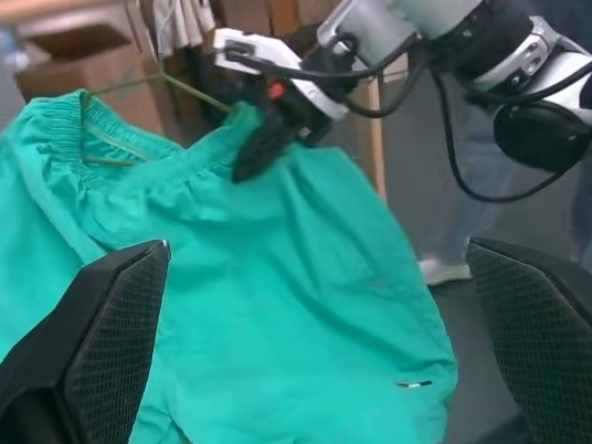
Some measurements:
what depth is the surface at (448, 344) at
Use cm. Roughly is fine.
35 centimeters
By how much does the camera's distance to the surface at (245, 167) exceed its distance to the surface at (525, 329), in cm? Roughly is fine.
27 centimeters
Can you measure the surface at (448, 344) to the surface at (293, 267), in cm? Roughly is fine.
14 centimeters
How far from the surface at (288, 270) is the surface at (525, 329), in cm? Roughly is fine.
29 centimeters
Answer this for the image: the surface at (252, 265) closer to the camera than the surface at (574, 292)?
no
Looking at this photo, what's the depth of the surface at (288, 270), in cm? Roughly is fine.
37 centimeters
